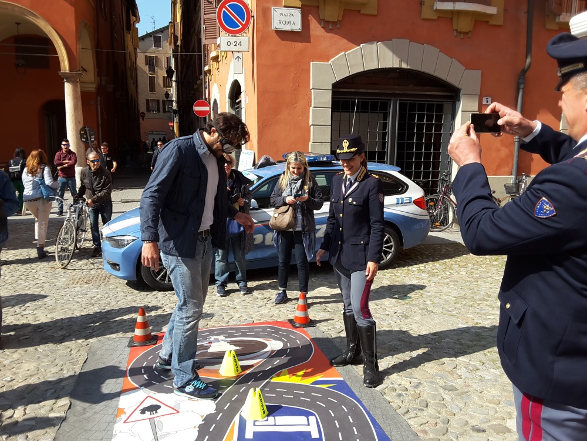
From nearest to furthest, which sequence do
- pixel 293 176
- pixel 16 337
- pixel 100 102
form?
pixel 16 337 → pixel 293 176 → pixel 100 102

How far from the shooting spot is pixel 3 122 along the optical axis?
18531 millimetres

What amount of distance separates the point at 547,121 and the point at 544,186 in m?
11.8

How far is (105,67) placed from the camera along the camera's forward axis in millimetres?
23906

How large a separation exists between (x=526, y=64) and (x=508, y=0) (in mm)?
1618

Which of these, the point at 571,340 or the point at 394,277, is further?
the point at 394,277

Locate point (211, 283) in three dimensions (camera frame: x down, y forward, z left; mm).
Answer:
(897, 6672, 1183)

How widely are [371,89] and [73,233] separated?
7.12 m

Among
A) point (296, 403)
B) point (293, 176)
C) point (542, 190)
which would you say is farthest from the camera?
point (293, 176)

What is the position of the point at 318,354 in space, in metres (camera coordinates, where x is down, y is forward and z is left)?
(1.23, 4.30, -0.23)

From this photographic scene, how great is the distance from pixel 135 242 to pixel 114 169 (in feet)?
27.4

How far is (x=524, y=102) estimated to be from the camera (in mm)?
11461

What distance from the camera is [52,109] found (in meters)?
20.8

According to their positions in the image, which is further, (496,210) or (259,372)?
(259,372)

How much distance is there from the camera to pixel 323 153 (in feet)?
34.1

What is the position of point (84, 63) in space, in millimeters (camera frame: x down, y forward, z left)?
(-6455, 19125, 8603)

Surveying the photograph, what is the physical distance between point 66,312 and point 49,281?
158cm

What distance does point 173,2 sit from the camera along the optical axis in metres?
54.1

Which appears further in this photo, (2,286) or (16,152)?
(16,152)

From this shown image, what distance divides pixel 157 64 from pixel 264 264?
6750cm

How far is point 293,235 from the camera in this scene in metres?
5.73

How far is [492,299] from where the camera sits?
602 cm

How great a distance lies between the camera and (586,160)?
1.42m
